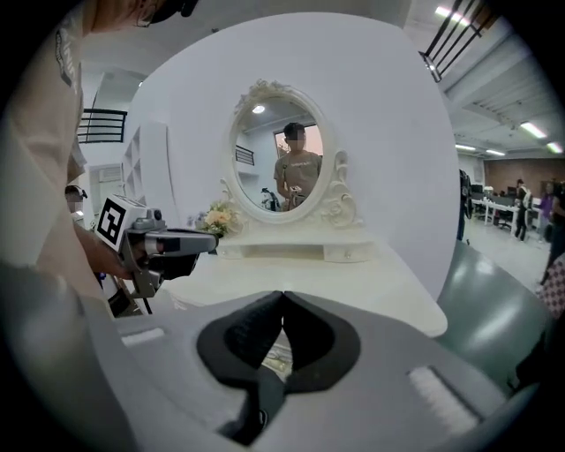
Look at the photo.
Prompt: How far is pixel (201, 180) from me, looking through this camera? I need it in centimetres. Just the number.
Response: 77.3

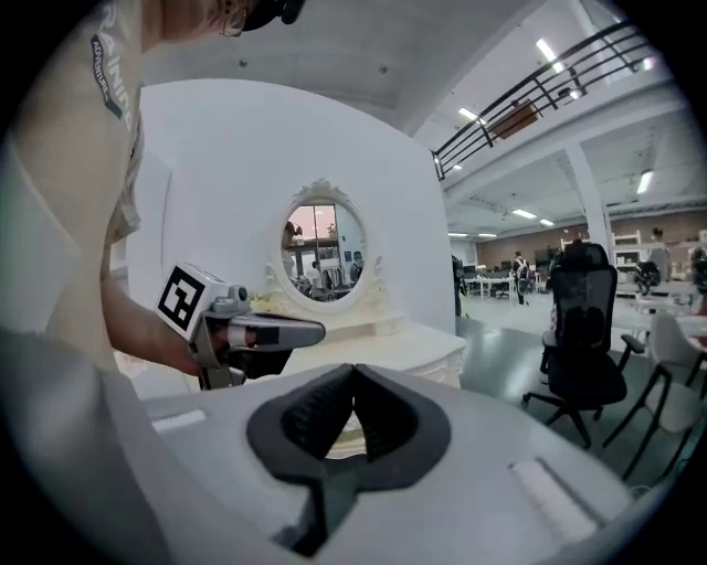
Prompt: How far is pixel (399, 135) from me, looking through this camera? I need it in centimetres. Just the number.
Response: 104.9

